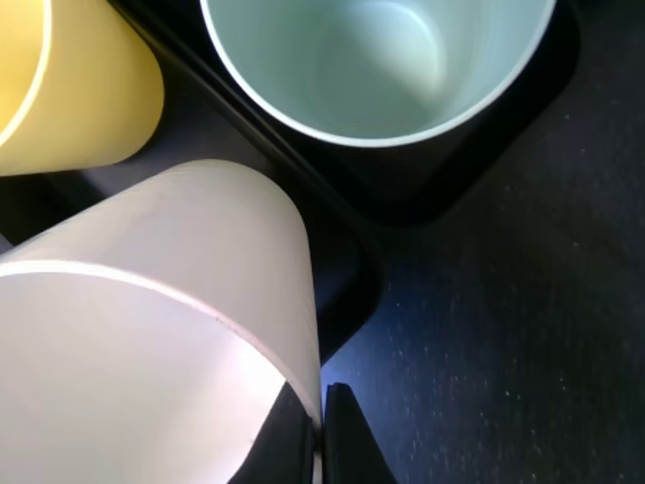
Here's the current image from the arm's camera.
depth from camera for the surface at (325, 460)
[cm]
7.3 centimetres
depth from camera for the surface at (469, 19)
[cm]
14.5 centimetres
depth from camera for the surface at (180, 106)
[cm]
18.2 centimetres
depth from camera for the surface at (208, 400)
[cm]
12.4 centimetres
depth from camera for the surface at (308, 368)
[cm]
8.3 centimetres
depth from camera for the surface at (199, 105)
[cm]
18.1 centimetres
